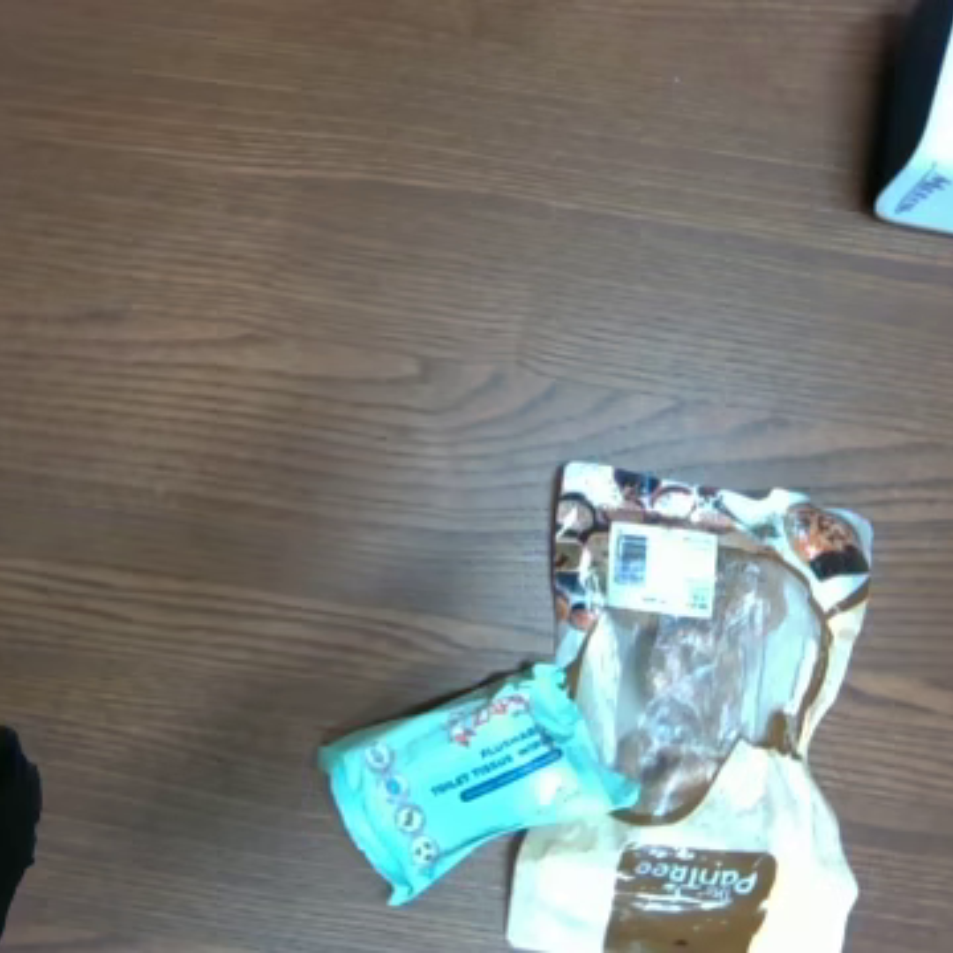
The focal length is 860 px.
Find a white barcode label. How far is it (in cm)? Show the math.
Pixel: (663, 573)
Opposite edges: (612, 564), (712, 576)
Span in pixels = √((712 - 612)² + (576 - 564)²) = 101 px
Actual span ≈ 4.6 cm
Distance = focal length · actual span / span in pixels = 860 · 4.6 / 101 = 39.2 cm
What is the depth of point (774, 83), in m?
0.452
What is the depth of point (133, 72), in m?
0.428
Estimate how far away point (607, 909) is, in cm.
38.0
